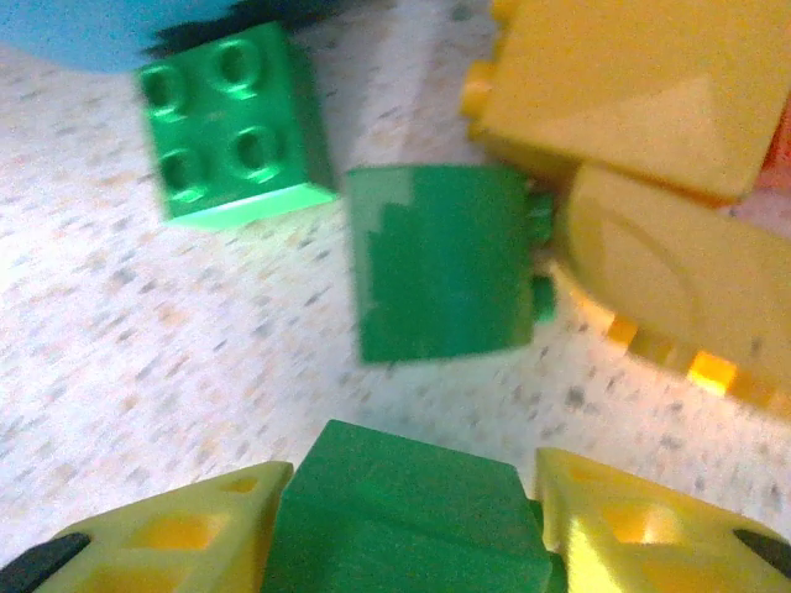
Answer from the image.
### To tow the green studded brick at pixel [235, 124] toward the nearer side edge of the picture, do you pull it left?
yes

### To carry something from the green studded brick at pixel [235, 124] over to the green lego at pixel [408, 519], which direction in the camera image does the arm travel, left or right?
right

